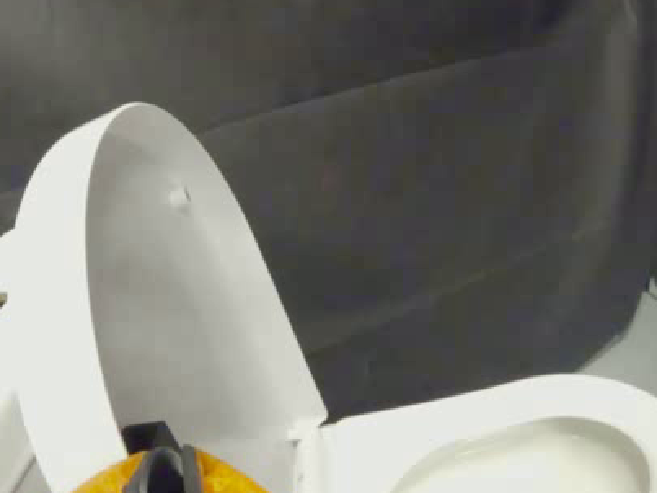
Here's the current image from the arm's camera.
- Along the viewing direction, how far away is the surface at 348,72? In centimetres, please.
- The depth is 62.5 centimetres.
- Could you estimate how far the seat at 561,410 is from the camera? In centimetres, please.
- I'd say 48.0 centimetres.
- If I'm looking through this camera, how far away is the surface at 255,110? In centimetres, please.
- Approximately 59.4 centimetres.
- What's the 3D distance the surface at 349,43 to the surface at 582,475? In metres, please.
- I'd say 0.613 metres.
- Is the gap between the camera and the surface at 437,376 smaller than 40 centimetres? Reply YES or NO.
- NO
